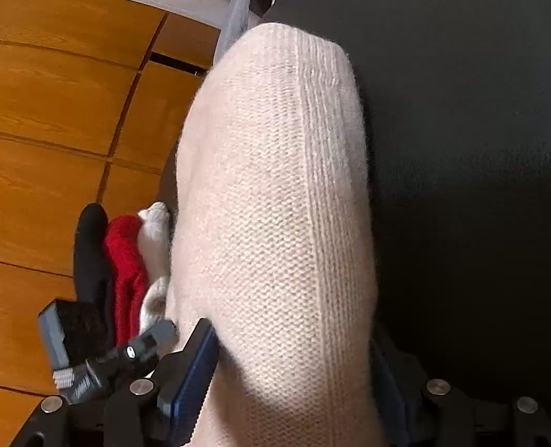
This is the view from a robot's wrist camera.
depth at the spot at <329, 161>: 11.6 cm
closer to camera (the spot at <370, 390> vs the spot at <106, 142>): The spot at <370, 390>
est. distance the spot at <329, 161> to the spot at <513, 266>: 7.9 cm
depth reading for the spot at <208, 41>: 120.2 cm
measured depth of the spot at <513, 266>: 9.0 cm
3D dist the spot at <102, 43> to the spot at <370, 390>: 138.0 cm
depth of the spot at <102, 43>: 98.4 cm
